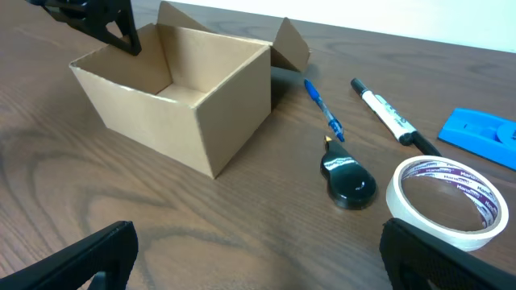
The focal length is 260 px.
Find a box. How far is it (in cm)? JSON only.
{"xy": [203, 80], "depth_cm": 40.1}
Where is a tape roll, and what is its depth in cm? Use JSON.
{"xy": [441, 168], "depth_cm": 26.5}
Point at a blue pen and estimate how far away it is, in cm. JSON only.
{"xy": [334, 124], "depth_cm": 33.2}
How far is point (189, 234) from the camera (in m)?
0.246
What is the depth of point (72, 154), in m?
0.332
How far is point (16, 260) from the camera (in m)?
0.237
